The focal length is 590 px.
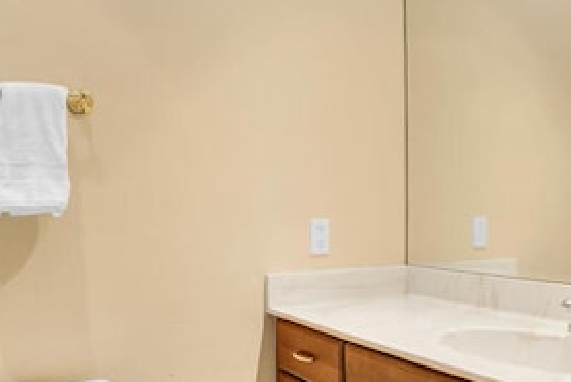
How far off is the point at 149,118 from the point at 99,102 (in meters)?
0.14

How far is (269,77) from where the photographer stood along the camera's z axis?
1862 millimetres

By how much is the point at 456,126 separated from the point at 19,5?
4.56 feet

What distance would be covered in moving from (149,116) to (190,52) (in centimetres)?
23

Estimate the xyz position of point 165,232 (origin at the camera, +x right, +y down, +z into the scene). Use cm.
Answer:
(-34, 12, 169)

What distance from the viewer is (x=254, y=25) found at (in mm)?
1844

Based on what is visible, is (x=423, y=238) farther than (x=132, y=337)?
Yes

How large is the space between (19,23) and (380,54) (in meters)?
1.15

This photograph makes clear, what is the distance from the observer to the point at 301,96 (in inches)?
75.5

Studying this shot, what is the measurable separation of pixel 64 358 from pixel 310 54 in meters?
1.17

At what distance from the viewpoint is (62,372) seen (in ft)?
5.06

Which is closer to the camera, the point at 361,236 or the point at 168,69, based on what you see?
the point at 168,69

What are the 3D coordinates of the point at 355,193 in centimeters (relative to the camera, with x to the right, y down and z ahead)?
(24, 1, 201)

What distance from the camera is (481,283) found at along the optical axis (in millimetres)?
1866

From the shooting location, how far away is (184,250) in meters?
1.71

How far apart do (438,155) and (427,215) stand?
0.21 metres

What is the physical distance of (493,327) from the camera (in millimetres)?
1603

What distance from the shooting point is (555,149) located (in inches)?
69.6

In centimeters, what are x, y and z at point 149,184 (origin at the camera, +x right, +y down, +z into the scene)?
(-38, -1, 167)

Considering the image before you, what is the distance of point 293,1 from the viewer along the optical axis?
192cm
